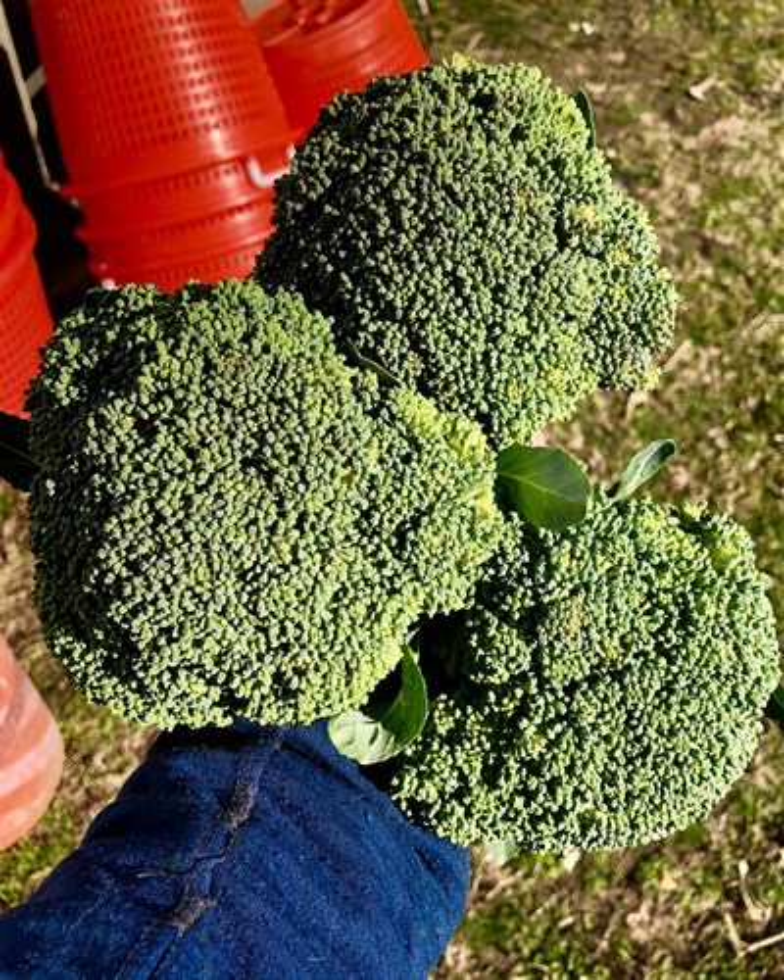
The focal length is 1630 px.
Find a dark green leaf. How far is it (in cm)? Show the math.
Pixel: (385, 720)
Edges: (347, 755), (424, 683)
Size in pixels = √((424 - 347)² + (755 - 683)²) = 105 px
True size ≈ 4.0 cm
Distance from the camera = focal length · true size / size in pixels = 1630 · 4.0 / 105 = 62.1 cm
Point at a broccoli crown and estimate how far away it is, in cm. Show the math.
Pixel: (238, 508)
Edges: (30, 398), (457, 606)
Size in pixels = √((457 - 30)² + (606 - 398)²) = 475 px
True size ≈ 16.4 cm
Distance from the camera = focal length · true size / size in pixels = 1630 · 16.4 / 475 = 56.3 cm
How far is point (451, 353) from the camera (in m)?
0.582
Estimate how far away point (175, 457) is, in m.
0.547
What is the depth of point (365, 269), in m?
0.582
